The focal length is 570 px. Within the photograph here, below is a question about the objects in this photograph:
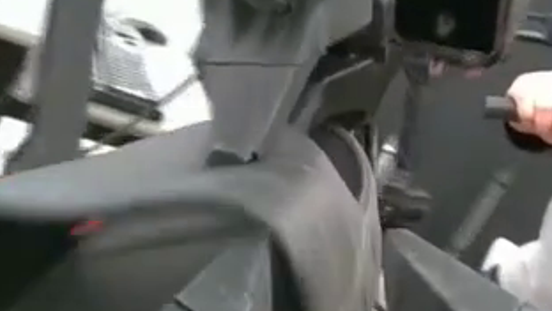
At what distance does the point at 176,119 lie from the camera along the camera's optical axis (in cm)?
98.5

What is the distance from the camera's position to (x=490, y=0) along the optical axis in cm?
20.7

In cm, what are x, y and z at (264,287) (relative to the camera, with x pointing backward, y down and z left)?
(-8.7, 2.0, 0.2)

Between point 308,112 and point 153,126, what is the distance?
77.1cm

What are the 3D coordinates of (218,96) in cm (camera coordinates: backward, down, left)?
(-17.3, -1.8, 1.7)

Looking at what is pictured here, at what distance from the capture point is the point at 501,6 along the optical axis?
0.206m

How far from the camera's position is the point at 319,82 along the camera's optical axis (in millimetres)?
201

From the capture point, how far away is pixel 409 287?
9.1cm

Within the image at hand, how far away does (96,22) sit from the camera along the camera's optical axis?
0.518 meters

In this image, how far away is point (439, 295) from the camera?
7.9cm

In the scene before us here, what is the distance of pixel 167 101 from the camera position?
3.398ft

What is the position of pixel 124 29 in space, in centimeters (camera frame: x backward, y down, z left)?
(-130.4, -28.9, 34.6)

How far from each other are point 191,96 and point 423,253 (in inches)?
41.92

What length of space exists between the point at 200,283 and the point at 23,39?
850 millimetres

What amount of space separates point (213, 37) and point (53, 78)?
36.5cm

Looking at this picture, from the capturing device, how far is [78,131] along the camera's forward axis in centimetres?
52.4

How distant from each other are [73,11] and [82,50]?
0.035 meters
